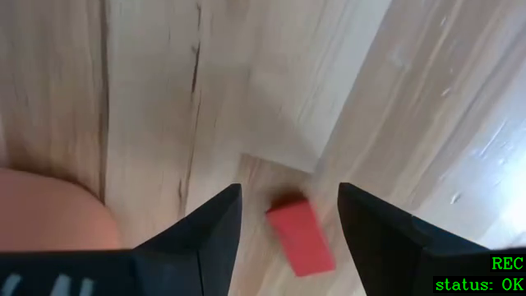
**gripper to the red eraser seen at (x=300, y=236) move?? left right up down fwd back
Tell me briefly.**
You'd move 0.5 cm right, 2.6 cm down and 0.5 cm forward.

